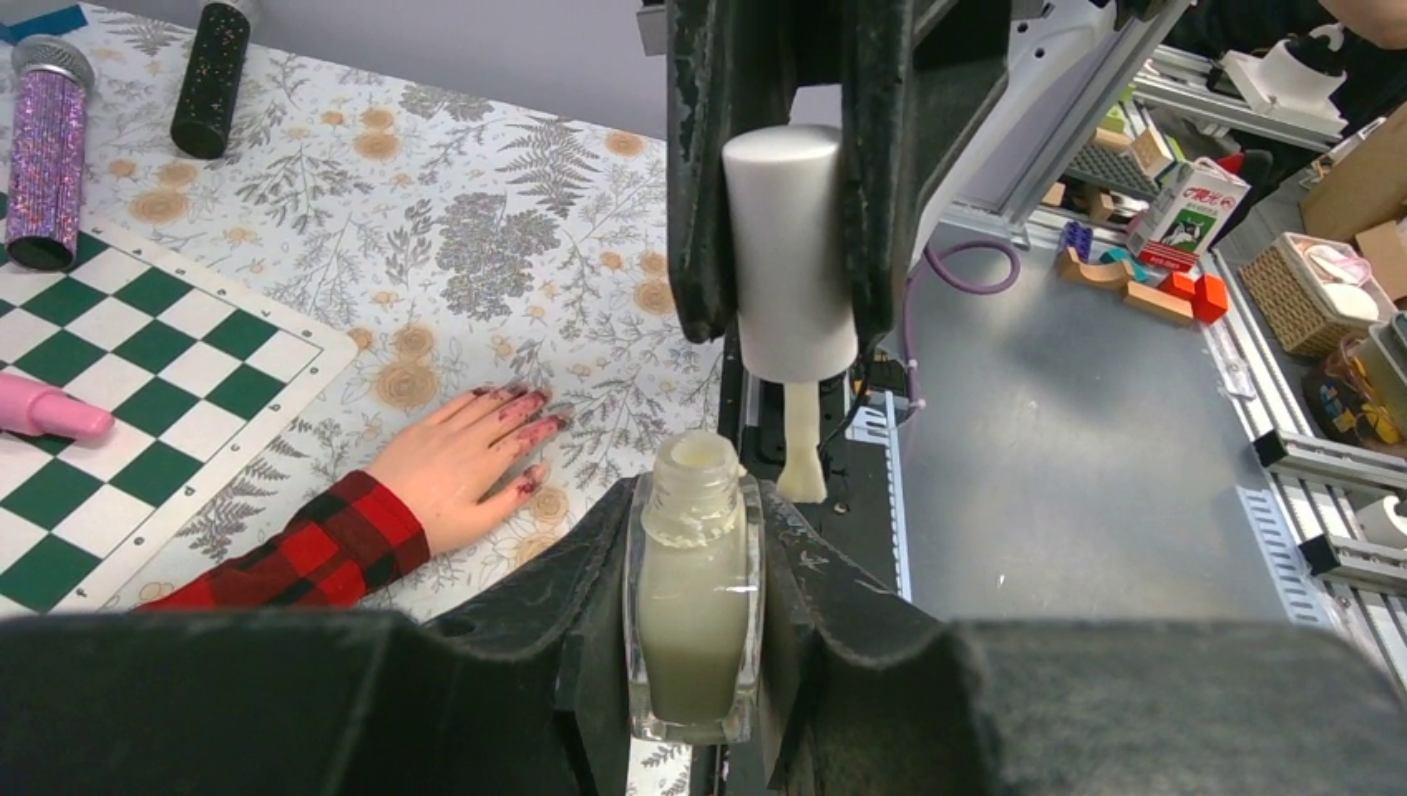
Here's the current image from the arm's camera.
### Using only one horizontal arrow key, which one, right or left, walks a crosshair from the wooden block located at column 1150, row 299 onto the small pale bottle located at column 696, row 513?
left

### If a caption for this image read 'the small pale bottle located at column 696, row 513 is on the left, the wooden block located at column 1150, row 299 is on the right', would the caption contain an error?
no

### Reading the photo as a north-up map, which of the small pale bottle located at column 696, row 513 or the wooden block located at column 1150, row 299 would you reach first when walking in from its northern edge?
the wooden block

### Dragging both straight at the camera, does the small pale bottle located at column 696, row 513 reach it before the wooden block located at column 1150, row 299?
yes

